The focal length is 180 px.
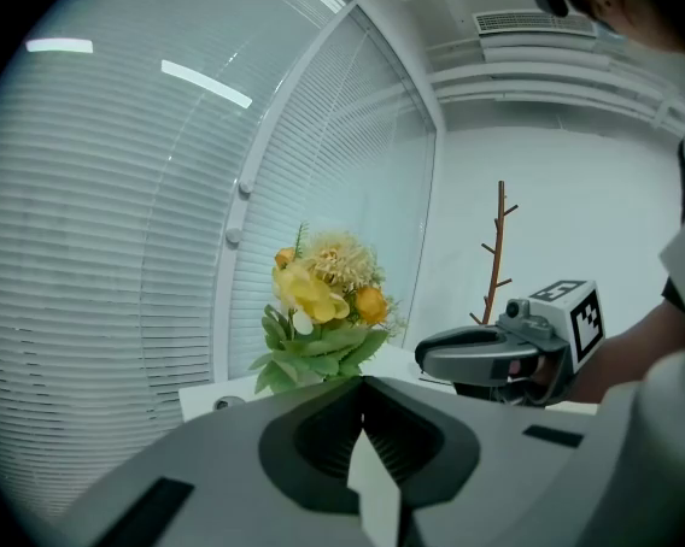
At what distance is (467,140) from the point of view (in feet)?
3.844

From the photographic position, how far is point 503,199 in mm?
718

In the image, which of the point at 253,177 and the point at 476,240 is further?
the point at 476,240

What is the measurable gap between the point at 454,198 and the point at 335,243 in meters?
1.457

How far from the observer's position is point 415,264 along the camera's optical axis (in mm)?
1099

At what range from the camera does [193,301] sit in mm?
323

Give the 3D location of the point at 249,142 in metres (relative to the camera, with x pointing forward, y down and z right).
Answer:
(0.354, -0.303, -0.219)

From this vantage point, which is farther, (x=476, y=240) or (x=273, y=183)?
(x=476, y=240)

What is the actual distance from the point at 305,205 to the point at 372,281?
0.413 metres

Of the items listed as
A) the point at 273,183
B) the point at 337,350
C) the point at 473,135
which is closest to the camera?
the point at 337,350

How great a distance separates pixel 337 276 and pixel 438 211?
1.410 metres

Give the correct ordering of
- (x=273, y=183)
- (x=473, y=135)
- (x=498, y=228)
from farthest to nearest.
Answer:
(x=473, y=135) → (x=498, y=228) → (x=273, y=183)

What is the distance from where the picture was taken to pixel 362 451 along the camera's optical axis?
22.7 centimetres

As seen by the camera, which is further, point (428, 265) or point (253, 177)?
point (428, 265)

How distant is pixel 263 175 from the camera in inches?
15.74

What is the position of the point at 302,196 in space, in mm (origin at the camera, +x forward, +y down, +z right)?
(486, -213, -113)

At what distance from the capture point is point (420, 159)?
100.7cm

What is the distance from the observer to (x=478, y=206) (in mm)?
1076

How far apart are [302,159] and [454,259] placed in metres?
1.142

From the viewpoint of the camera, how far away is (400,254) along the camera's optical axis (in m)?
0.933

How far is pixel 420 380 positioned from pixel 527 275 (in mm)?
1040

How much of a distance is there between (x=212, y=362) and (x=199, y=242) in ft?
0.840

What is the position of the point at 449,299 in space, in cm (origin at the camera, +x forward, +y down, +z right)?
(112.4, 17.5, 73.6)
